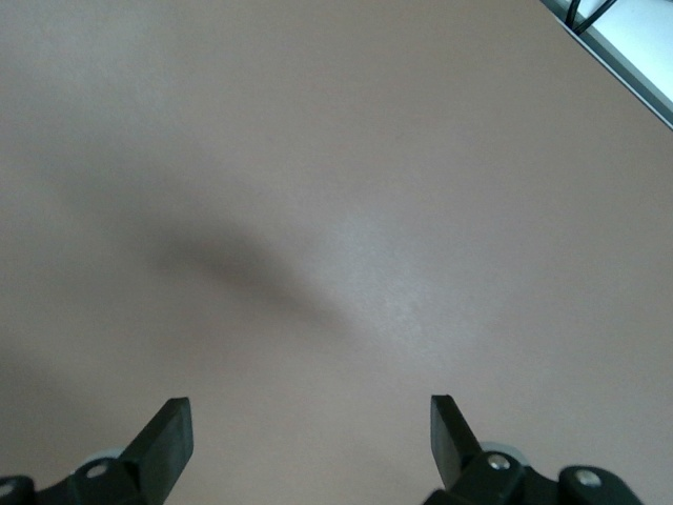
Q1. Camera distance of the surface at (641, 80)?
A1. approx. 339 millimetres

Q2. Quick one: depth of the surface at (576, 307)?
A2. approx. 330 millimetres

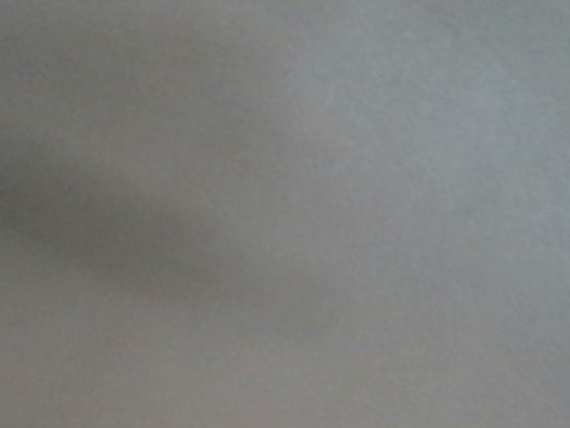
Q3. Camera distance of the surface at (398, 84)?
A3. approx. 360 millimetres

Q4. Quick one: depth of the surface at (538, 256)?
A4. approx. 374 millimetres

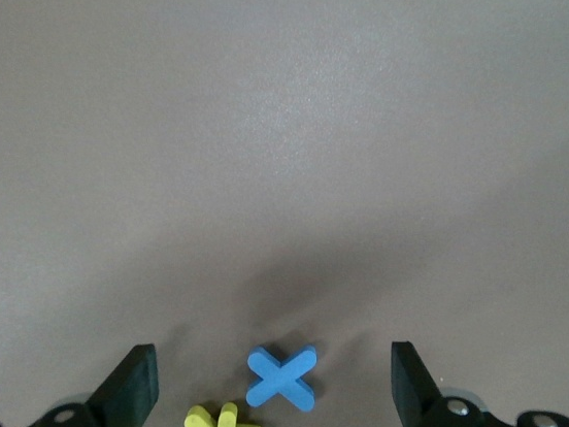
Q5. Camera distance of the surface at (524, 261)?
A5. approx. 187 millimetres

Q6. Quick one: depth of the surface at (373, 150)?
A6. approx. 184 millimetres

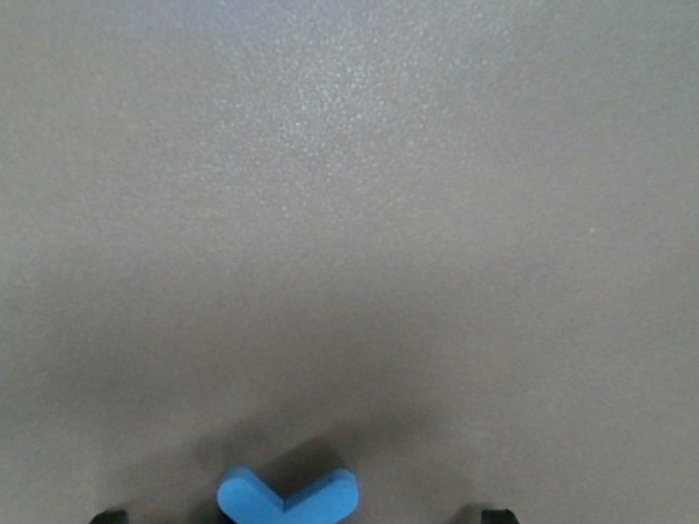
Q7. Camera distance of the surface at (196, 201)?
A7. approx. 138 millimetres

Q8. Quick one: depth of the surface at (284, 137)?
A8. approx. 139 millimetres

